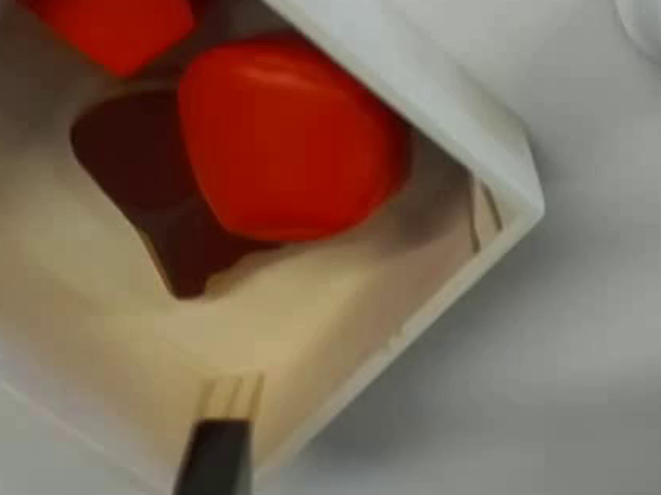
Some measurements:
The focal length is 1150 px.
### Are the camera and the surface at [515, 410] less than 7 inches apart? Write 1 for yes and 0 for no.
0

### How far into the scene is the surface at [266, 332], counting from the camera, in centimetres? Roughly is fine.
35 centimetres from the camera.

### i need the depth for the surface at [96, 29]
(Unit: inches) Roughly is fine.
About 11 inches.

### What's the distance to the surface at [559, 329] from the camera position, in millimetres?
I'd estimate 349 millimetres.

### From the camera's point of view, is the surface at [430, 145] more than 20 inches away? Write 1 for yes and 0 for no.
0

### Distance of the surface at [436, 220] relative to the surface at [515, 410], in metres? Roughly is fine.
They're about 0.07 metres apart.

